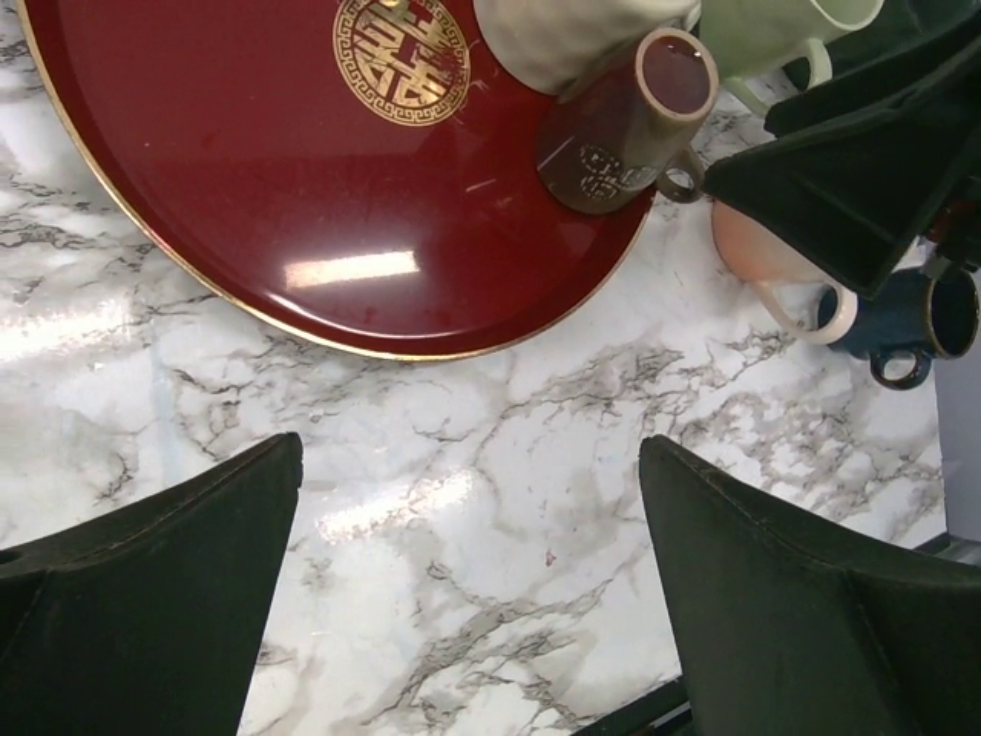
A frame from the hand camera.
> After rotating the image 360 degrees, is the dark blue mug at pixel column 921, row 318 on the right or left of the white mug at pixel column 546, row 42?
A. right
B. left
A
> Does the white mug at pixel column 546, row 42 sit sideways between the cream mug at pixel column 754, row 253 and the image's right edge?
A. no
B. yes
A
> If the image were flipped top to bottom before planning, on which side, right or left, would the red tray at pixel column 322, row 154 appear?
A. right
B. left
B
> If the photo were rotated 90 degrees counterclockwise, would the cream mug at pixel column 754, row 253 appear below or above the dark blue mug at pixel column 921, row 318?
A. below
B. above
A
